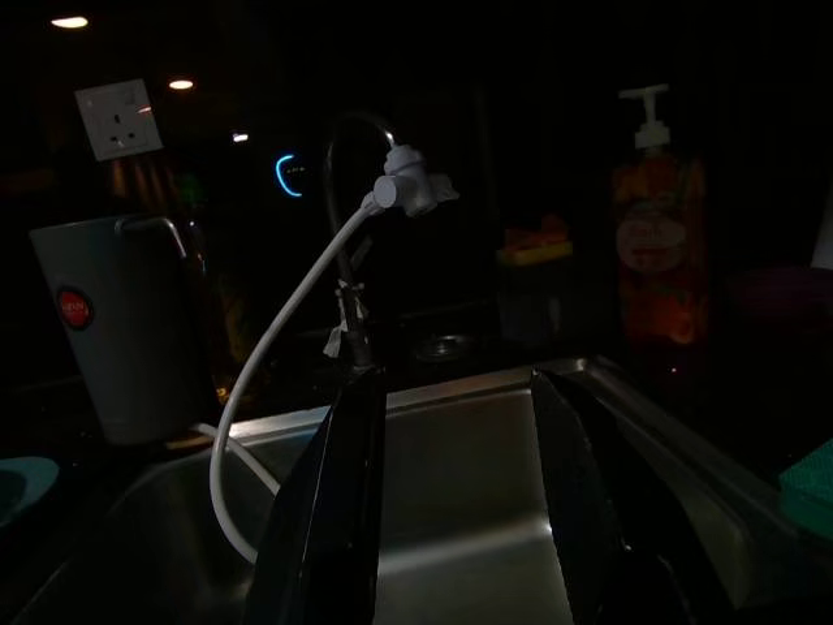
Let me know the length of the grey canister. Answer in a sentence.
It comes to about 23.9 cm.
Give the depth of the grey canister relative to the camera. Tell me briefly.
Estimated at 53.0 cm.
